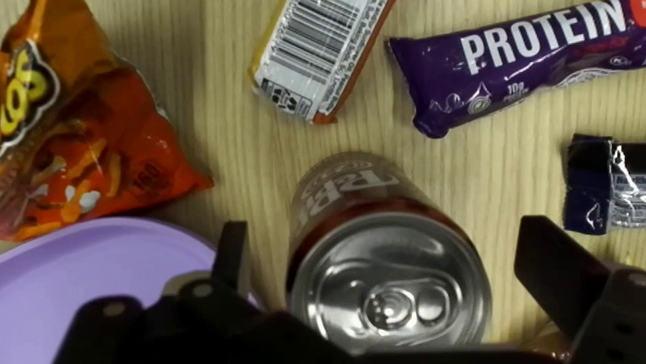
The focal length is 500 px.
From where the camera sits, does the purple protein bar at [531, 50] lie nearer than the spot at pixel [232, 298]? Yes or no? no
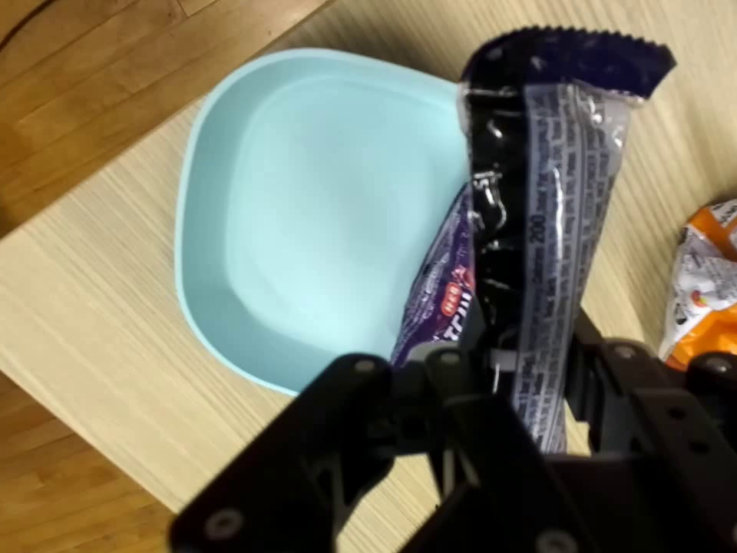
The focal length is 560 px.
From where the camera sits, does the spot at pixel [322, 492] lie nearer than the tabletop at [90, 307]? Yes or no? yes
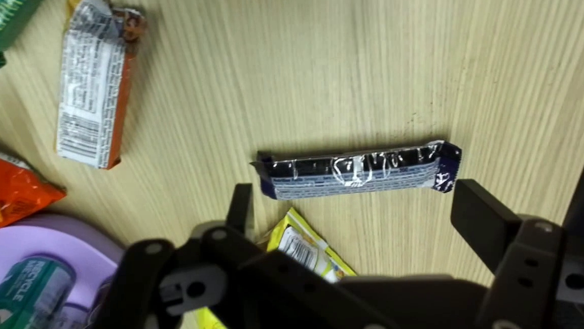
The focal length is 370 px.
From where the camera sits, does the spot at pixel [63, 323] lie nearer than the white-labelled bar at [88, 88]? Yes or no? no
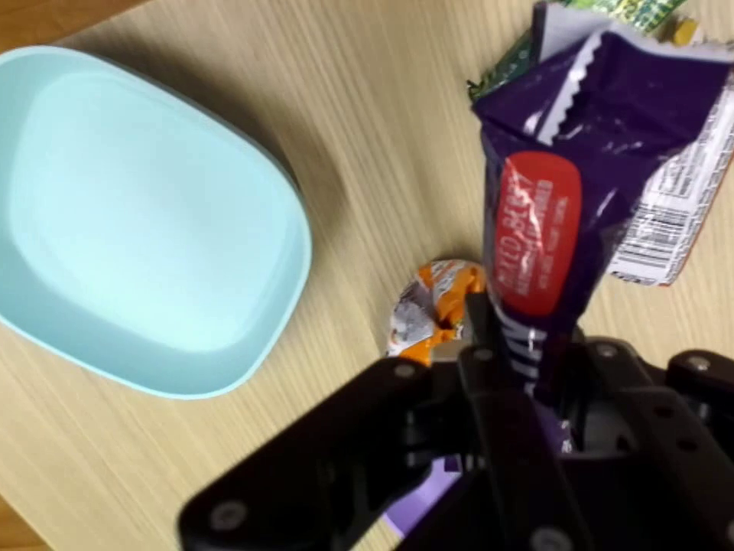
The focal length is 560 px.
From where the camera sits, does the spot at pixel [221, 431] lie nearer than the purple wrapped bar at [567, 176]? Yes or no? no
